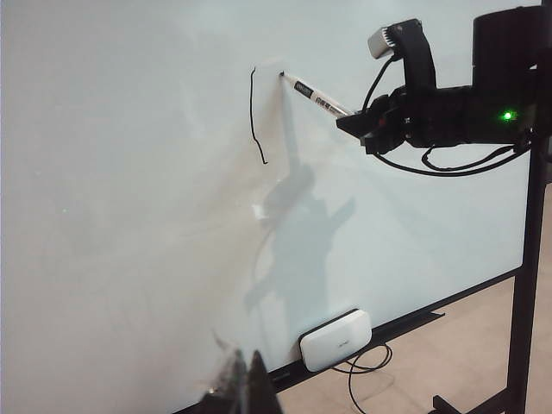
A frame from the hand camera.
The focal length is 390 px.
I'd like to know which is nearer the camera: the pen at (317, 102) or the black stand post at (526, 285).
the pen
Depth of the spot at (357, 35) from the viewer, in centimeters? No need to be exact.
roughly 56 cm
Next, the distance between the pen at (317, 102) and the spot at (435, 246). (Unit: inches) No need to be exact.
roughly 15 in
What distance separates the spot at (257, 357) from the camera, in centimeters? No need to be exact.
roughly 60 cm
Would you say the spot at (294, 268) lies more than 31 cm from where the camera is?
yes
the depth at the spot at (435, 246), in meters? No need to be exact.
roughly 0.73 m
